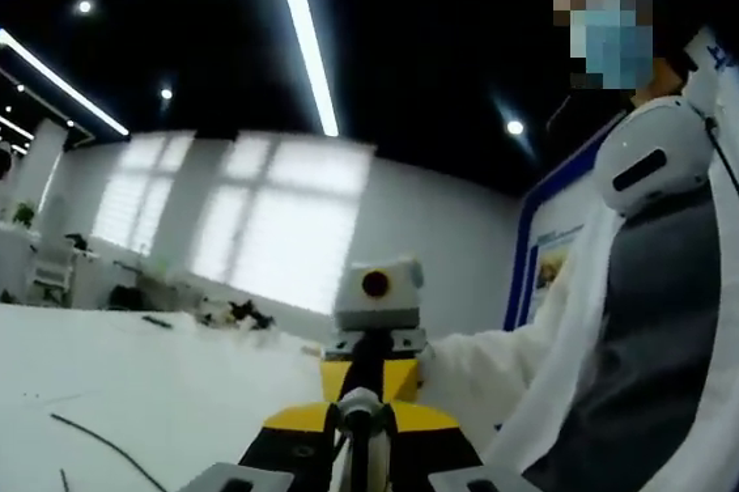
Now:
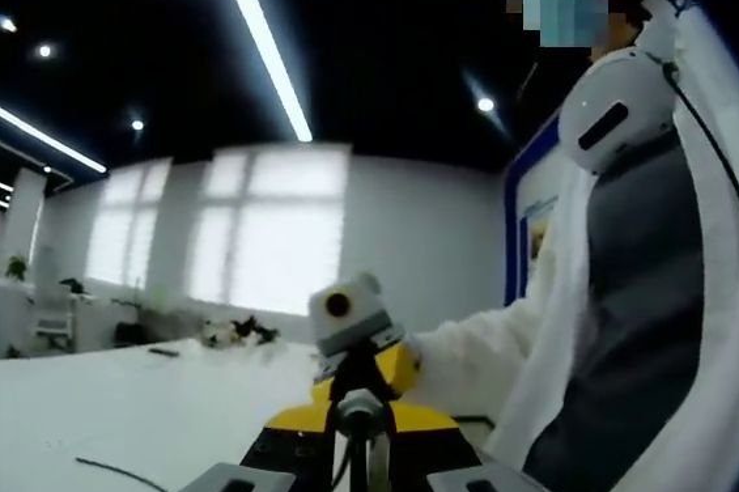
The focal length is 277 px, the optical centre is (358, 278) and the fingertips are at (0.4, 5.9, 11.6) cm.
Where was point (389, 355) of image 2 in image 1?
[395, 365]
